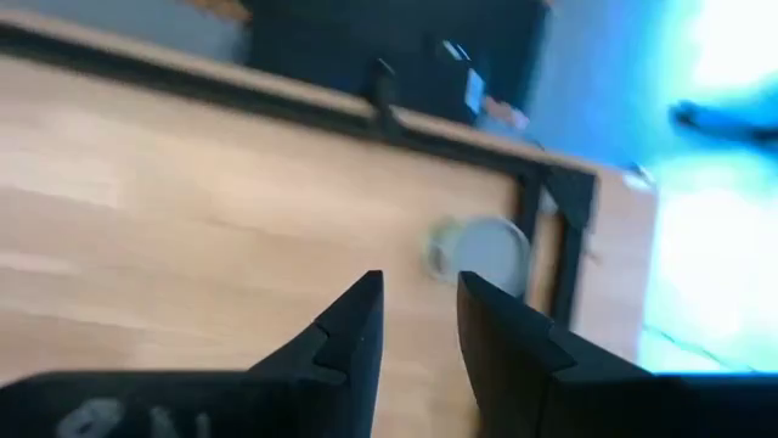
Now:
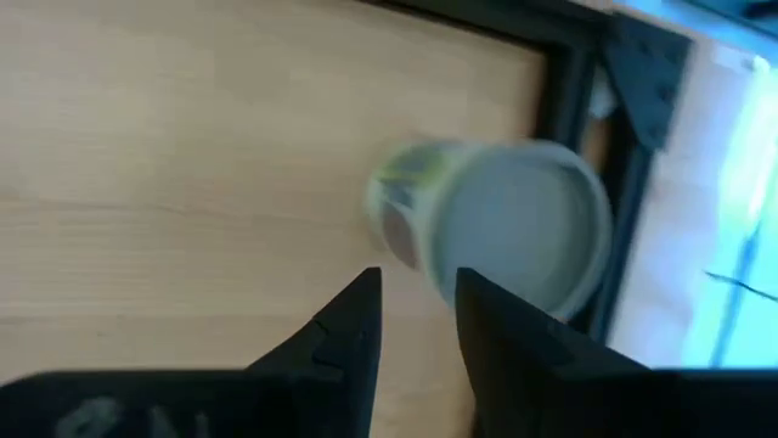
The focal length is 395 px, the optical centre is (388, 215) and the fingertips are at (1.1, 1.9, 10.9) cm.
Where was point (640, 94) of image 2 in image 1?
[570, 202]
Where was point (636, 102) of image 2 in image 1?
[568, 207]
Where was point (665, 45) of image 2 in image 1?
[580, 177]
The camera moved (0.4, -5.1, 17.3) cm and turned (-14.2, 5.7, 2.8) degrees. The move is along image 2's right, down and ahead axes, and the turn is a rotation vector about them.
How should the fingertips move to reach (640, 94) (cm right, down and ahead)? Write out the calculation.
Same point in image 1: (570, 202)
Lens distortion: small
With the camera's turn undone = (570, 202) rotated by (14.2, -5.7, -2.8) degrees = (527, 96)
Shift in x = 527 - 640 = -113 px
Pixels from centre = 527 - 388 = 139 px
Depth = (focal length * move right - pixels from centre * move ahead) / shift = (395 * 0.4 - 139 * 17.3) / (-113) = (158 - 2404.7) / (-113) = -2246.7 / (-113) = 19.9 cm
Right of the camera: about 12.9 cm
Down from the camera: about -6.1 cm
From the fingertips = (right, down, depth) - fingertips = (12.9, -6.1, 19.9) - (1.1, 1.9, 10.9) = (11.8, -8.0, 9.0) cm
Between the fingers? no
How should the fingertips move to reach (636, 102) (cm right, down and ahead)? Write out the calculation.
Same point in image 1: (568, 207)
Lens distortion: small
With the camera's turn undone = (568, 207) rotated by (14.2, -5.7, -2.8) degrees = (525, 101)
Shift in x = 525 - 636 = -111 px
Pixels from centre = 525 - 388 = 137 px
Depth = (focal length * move right - pixels from centre * move ahead) / shift = (395 * 0.4 - 137 * 17.3) / (-111) = (158 - 2370.1) / (-111) = -2212.1 / (-111) = 19.9 cm
Right of the camera = (x - centre x) * depth / focal length = (636 - 388) * 19.9 / 395 = 12.5 cm
Down from the camera = (y - centre y) * depth / focal length = (102 - 215) * 19.9 / 395 = -5.7 cm
From the fingertips = (right, down, depth) - fingertips = (12.5, -5.7, 19.9) - (1.1, 1.9, 10.9) = (11.4, -7.6, 9.0) cm
Between the fingers? no
